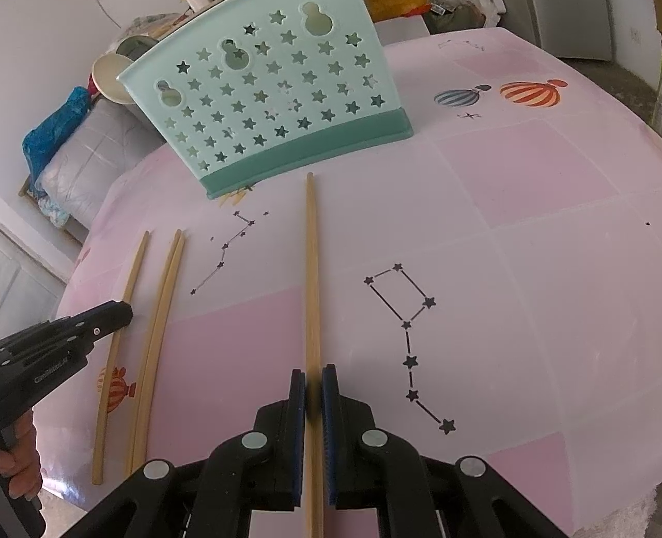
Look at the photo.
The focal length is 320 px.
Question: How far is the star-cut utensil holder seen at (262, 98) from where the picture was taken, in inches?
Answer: 7.9 in

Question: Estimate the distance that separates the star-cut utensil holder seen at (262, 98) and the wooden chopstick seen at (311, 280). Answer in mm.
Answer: 140 mm

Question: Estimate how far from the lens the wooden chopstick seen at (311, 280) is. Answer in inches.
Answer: 6.4 in

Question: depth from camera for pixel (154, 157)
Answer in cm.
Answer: 48.3 cm

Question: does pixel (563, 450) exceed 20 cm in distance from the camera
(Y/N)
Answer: N

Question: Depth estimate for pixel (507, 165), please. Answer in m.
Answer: 0.169 m

